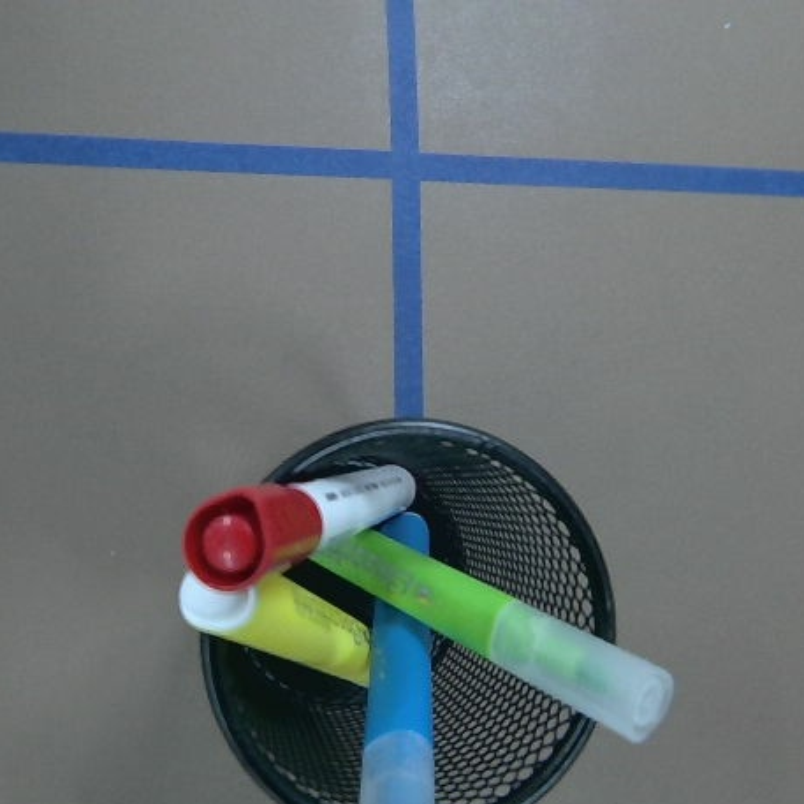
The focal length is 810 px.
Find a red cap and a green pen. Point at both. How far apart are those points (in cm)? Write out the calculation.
Red cap: at (248, 532), depth: about 13.5 cm
Green pen: at (609, 685), depth: about 14.1 cm
Offset across the image: about 6.8 cm
Depth offset = 14.1 - 13.5 = 0.6 cm
Total distance = sqrt(offset across the image^2 + depth offset^2) = sqrt(6.8^2 + 0.6^2) = 6.8 cm
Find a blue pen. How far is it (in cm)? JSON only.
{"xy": [398, 764], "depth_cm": 14.8}
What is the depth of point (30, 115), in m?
0.265
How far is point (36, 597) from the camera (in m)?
0.254
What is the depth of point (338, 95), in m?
0.279
